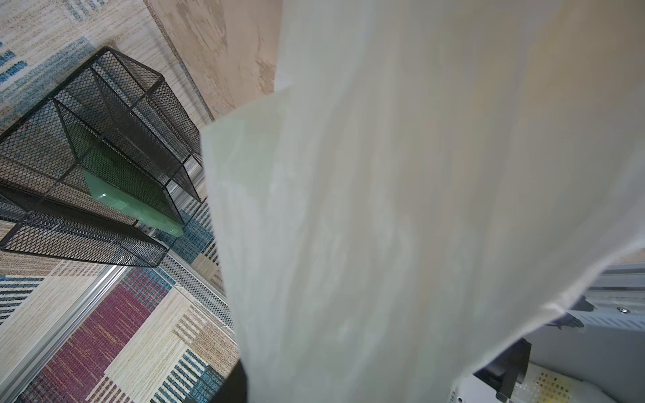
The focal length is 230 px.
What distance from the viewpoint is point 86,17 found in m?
0.35

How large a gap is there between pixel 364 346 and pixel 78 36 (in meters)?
0.56

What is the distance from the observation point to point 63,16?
1.091 ft

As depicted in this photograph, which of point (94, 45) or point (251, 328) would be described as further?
point (94, 45)

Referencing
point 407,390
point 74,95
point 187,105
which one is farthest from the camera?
point 187,105

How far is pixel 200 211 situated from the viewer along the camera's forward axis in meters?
0.73

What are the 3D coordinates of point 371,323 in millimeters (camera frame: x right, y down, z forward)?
(33, 71, 139)

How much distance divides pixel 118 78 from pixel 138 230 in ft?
1.10

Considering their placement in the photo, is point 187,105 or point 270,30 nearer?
point 270,30

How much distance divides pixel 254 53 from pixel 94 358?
2.681 feet

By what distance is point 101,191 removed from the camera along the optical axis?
35.1cm

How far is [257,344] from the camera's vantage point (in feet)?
0.25

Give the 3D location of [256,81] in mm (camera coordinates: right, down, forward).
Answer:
(-101, -179, 368)

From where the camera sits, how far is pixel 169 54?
1.531 feet

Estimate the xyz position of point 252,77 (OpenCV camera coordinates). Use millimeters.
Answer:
(-108, -184, 367)

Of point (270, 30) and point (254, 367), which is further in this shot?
point (270, 30)

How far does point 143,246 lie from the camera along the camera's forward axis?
52.3 centimetres

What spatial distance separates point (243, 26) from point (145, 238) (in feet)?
1.65

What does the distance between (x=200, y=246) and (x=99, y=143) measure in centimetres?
37.3

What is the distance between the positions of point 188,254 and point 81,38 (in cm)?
52.0

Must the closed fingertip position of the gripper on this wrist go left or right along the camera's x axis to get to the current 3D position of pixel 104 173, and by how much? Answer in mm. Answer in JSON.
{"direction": "left", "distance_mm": 352}

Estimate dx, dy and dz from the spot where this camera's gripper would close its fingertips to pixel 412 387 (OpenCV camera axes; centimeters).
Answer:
(5.1, 4.7, 3.0)

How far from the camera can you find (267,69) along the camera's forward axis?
32.7cm

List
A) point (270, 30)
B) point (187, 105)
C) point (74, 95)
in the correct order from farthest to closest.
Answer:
point (187, 105) → point (74, 95) → point (270, 30)

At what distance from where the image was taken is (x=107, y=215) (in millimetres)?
518

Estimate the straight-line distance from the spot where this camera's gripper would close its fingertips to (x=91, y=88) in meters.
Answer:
0.54

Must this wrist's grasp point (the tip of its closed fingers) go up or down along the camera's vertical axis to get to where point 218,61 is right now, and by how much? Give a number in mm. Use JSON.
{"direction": "up", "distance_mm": 273}
